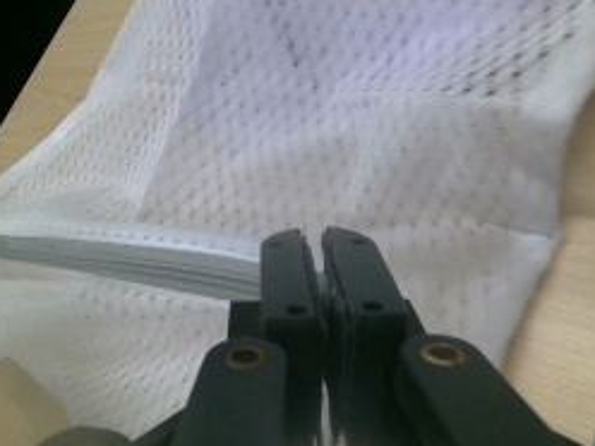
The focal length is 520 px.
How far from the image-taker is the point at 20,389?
282 millimetres

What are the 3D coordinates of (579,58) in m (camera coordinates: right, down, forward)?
(0.077, -0.045, 0.148)

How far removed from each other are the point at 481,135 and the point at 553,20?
0.129 ft

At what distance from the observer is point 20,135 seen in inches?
18.51

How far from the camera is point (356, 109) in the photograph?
7.12 inches

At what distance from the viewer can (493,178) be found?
0.150 m

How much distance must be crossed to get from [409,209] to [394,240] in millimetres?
11

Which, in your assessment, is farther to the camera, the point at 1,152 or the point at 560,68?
the point at 1,152

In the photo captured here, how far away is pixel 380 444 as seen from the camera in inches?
3.06

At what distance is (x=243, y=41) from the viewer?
7.91 inches

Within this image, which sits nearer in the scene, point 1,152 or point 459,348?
point 459,348

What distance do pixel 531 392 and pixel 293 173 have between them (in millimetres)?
99

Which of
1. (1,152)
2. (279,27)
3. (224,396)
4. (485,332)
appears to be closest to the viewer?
(224,396)

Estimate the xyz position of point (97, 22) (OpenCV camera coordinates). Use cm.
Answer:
(-18.2, -18.2, 46.8)

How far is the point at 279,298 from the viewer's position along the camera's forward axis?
0.266 ft

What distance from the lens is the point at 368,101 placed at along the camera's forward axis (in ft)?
0.583

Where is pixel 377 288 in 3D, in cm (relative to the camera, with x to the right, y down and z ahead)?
(1.2, 1.0, 8.3)

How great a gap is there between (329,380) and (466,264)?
0.249 feet

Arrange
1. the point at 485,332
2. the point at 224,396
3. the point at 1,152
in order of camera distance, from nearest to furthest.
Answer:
the point at 224,396 < the point at 485,332 < the point at 1,152

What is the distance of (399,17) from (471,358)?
14.2 centimetres

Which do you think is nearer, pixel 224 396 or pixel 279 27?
pixel 224 396

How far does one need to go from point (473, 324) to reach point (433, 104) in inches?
2.67

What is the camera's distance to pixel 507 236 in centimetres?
14.5
